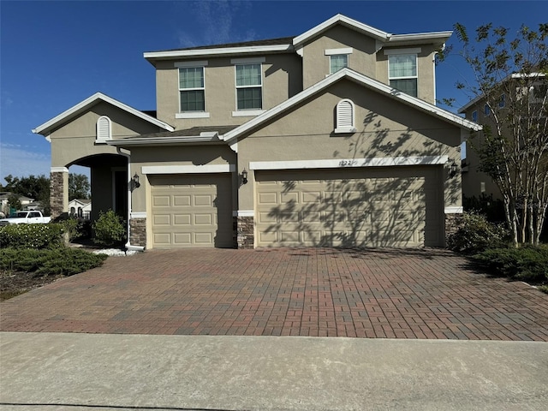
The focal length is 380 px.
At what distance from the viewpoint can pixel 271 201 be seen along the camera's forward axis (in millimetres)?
12109

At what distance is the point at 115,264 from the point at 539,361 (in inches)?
374

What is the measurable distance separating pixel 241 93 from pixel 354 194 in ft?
21.1

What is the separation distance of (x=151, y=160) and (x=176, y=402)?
10.1 metres

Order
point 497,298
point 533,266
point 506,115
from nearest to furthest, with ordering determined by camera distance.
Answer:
point 497,298 → point 533,266 → point 506,115

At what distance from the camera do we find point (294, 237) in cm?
1200

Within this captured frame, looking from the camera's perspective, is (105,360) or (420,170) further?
(420,170)

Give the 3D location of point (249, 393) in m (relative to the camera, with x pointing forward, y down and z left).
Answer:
(3.46, 1.73, 0.22)

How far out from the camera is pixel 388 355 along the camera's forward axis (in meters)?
4.12

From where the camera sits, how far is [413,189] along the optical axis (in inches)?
457

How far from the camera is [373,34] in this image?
14.0 metres

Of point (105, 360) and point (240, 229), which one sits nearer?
point (105, 360)

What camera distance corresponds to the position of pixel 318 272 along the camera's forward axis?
8391 mm

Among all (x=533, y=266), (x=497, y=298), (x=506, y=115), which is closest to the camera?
(x=497, y=298)

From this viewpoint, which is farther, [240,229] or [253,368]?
[240,229]

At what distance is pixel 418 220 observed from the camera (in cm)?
1159

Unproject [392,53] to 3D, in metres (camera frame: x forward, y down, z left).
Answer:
(14.43, -5.83, -4.55)

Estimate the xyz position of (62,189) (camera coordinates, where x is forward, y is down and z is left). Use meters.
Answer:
(15.52, -0.65, 8.71)

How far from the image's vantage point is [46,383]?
3.76 metres

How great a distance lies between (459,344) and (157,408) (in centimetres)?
336

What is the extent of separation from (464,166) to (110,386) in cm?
2136

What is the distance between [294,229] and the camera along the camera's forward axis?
12.0m

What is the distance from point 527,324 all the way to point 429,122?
7583 mm
